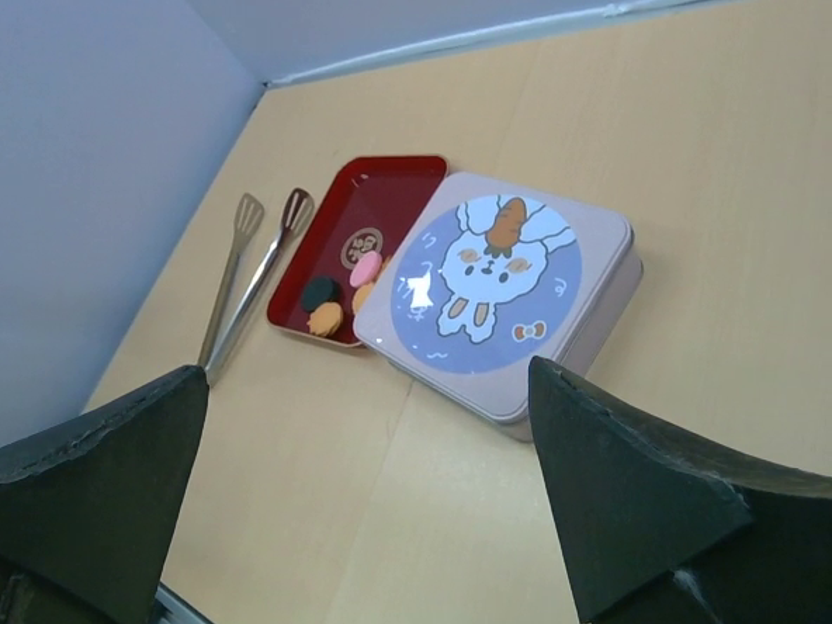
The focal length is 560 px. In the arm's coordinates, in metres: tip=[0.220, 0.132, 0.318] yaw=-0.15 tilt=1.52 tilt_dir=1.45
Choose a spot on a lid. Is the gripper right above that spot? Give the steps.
Lid: at (496, 276)
Going straight down, the gripper lands at: (615, 569)
Offset right in the picture ≈ -0.025 m
Offset up in the picture ≈ 0.201 m
Picture right, in the arm's axes = (cos(yaw), sin(yaw)) = (cos(-0.15), sin(-0.15)) = (0.989, -0.149)
Picture up, in the arm's axes = (-sin(yaw), cos(yaw)) = (0.149, 0.989)
Move = offset right × picture right + offset up × picture up = -0.025 × (0.989, -0.149) + 0.201 × (0.149, 0.989) = (0.005, 0.203) m
Target = tip + move = (0.220, 0.132) + (0.005, 0.203) = (0.225, 0.335) m
Distance to move = √(0.005² + 0.203²) = 0.203 m
Lined up (within 0.02 m)? 0.203 ≥ 0.02, so no
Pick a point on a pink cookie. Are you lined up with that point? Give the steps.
Pink cookie: at (368, 266)
Going straight down, the gripper lands at: (615, 569)
Offset right in the picture ≈ -0.166 m
Offset up in the picture ≈ 0.298 m
Picture right, in the arm's axes = (cos(yaw), sin(yaw)) = (cos(-0.15), sin(-0.15)) = (0.989, -0.149)
Picture up, in the arm's axes = (-sin(yaw), cos(yaw)) = (0.149, 0.989)
Move = offset right × picture right + offset up × picture up = -0.166 × (0.989, -0.149) + 0.298 × (0.149, 0.989) = (-0.120, 0.319) m
Target = tip + move = (0.220, 0.132) + (-0.120, 0.319) = (0.100, 0.451) m
Distance to move = √((-0.120)² + 0.319²) = 0.341 m
Lined up (within 0.02 m)? 0.341 ≥ 0.02, so no
